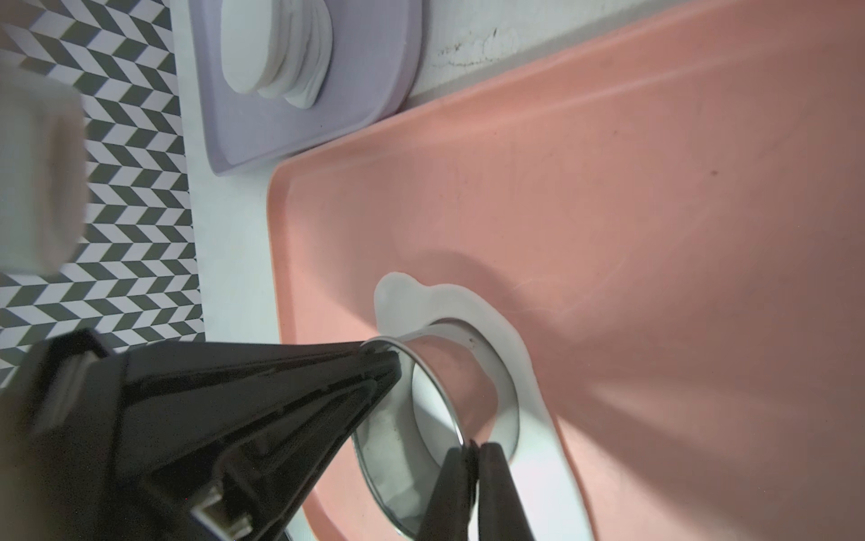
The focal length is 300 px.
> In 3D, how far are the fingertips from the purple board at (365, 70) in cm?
16.2
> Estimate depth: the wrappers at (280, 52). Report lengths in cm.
14.7
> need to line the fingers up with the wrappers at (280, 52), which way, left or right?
left
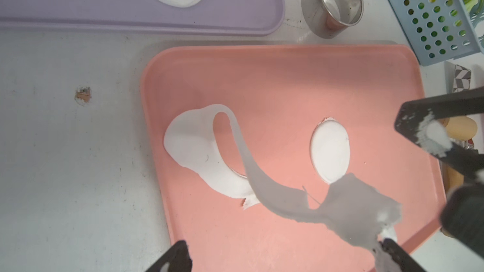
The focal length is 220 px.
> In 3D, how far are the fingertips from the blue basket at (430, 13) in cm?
39.1
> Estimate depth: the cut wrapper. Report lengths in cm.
26.5
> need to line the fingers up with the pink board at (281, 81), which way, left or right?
right
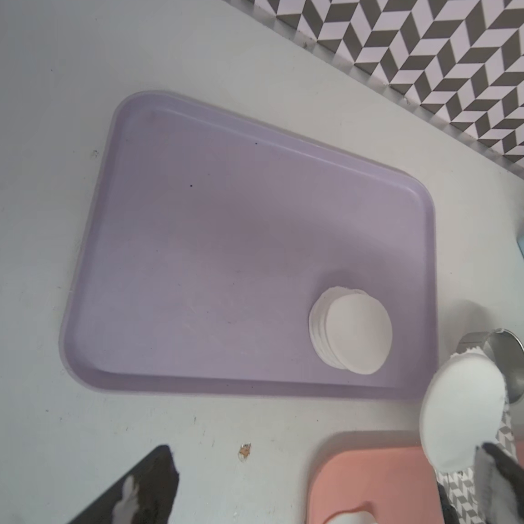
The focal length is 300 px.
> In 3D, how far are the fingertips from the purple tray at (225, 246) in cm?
21.1
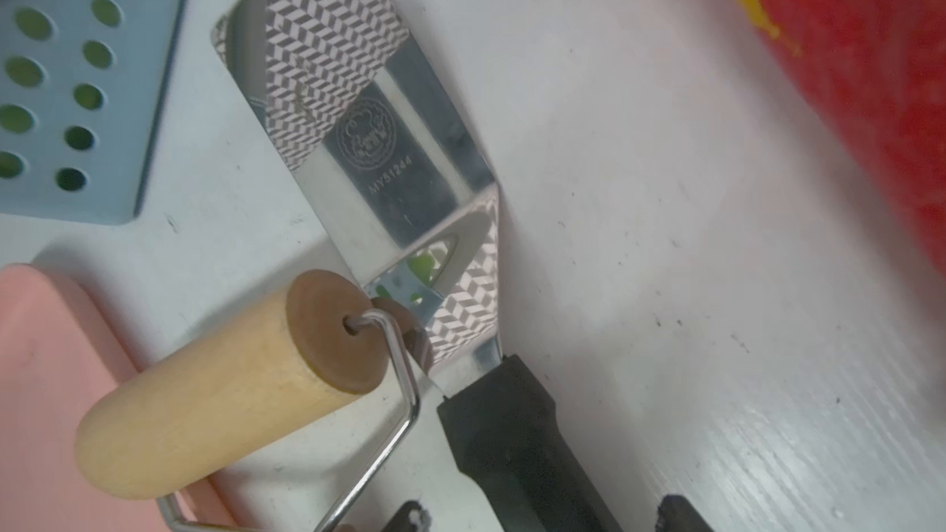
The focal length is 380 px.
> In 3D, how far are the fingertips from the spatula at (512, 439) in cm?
1.6
